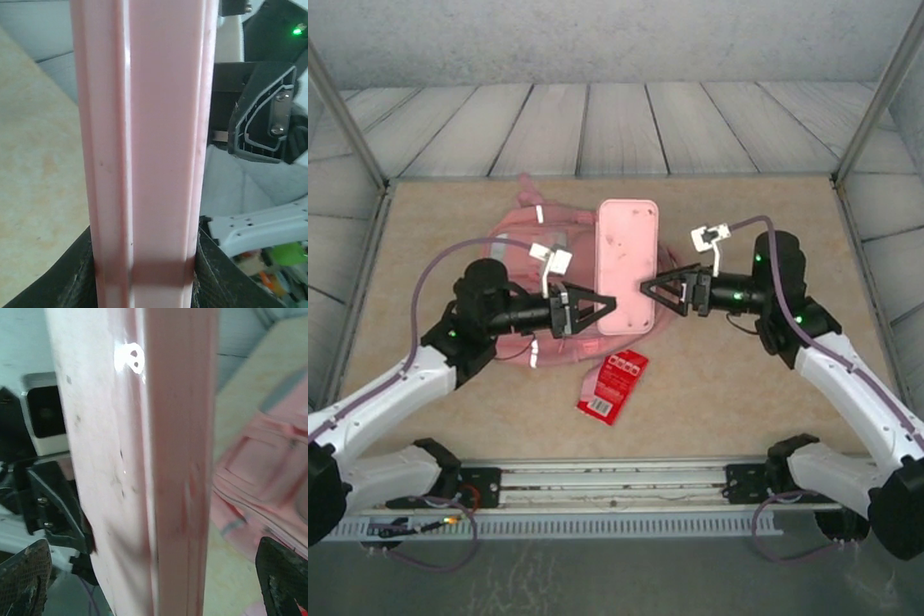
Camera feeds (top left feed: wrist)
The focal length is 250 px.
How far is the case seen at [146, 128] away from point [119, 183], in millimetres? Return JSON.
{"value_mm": 17}
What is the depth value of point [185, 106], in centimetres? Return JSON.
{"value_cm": 6}
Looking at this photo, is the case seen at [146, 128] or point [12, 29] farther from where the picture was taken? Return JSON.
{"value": "point [12, 29]"}
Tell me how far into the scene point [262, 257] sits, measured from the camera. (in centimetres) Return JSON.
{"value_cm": 72}
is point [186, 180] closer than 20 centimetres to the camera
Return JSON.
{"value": true}
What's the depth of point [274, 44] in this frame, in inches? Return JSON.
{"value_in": 9}
